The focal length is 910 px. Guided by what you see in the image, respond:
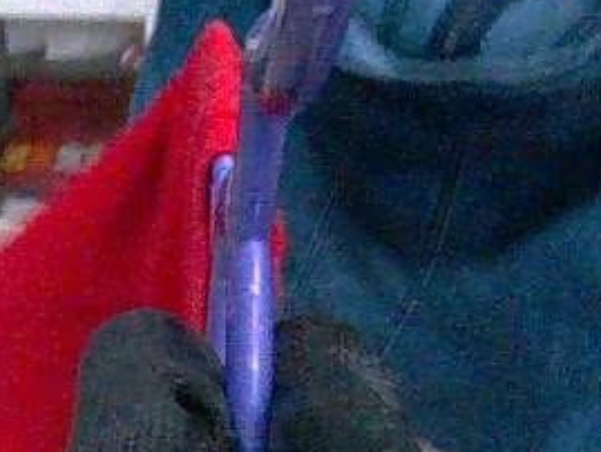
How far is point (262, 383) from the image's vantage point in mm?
78

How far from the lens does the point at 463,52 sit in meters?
0.395

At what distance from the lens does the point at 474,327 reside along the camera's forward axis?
1.526 feet

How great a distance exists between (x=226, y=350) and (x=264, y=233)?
1.1cm

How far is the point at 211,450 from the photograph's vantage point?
0.067 m

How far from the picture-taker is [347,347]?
81 millimetres

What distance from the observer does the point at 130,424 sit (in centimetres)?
6.6

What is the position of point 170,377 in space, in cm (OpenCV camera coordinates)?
(-1.0, 1.2, 7.2)

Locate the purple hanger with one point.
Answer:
(293, 27)

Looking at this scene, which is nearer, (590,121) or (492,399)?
(590,121)

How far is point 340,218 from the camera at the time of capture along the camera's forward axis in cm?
48.5

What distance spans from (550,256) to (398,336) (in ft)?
0.363

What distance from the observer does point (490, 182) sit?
40.6 centimetres

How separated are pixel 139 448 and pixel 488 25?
35.1 cm

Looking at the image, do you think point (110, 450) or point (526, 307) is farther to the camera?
point (526, 307)

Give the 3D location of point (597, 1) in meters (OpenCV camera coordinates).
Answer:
(0.111, -0.085, 0.371)
